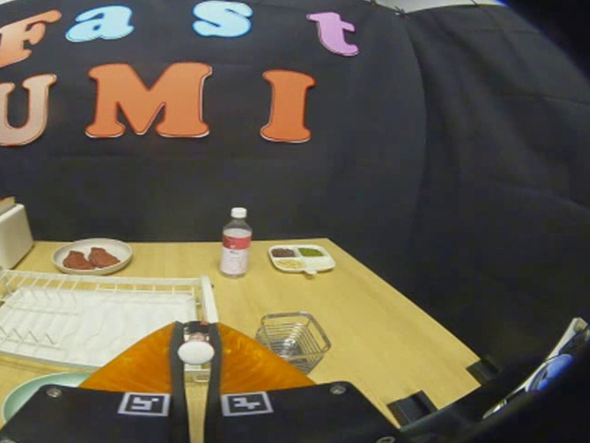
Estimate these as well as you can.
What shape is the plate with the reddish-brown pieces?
Round
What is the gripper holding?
The gripper doesn't appear to be holding anything.
How much is the distance from the spot at (x=5, y=248) to the bottle @ (x=236, y=242)? Reply in plain English.
Straight-line distance, the spot at (x=5, y=248) to the bottle @ (x=236, y=242): 54.1 cm.
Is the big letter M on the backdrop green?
No, the big letter M is orange.
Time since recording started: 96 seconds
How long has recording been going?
96 seconds
